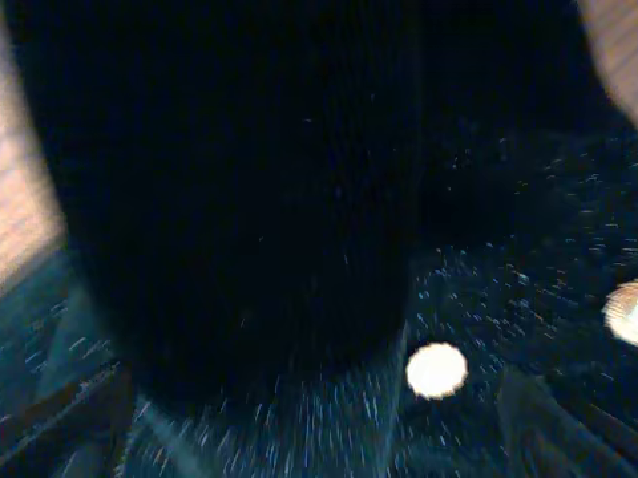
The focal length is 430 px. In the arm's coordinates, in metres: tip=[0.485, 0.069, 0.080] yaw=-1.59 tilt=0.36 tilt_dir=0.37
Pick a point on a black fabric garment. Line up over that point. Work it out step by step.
Black fabric garment: pixel (354, 185)
Going straight down, the gripper lands at: (349, 301)
Error right in the image ≈ 0.001 m
Error up in the image ≈ 0.048 m
Image right, in the arm's axes = (cos(yaw), sin(yaw)) = (cos(-1.59), sin(-1.59)) = (-0.019, -1.000)
Image up, in the arm's axes = (-sin(yaw), cos(yaw)) = (1.000, -0.019)
Move = error right × image right + error up × image up = 0.001 × (-0.019, -1.000) + 0.048 × (1.000, -0.019) = (0.048, -0.002) m
Goal = tip + move = (0.485, 0.069) + (0.048, -0.002) = (0.533, 0.067) m
Distance to move = √(0.048² + (-0.002)²) = 0.048 m
Lined up to begin with (within 0.02 m)? 0.048 ≥ 0.02, so no
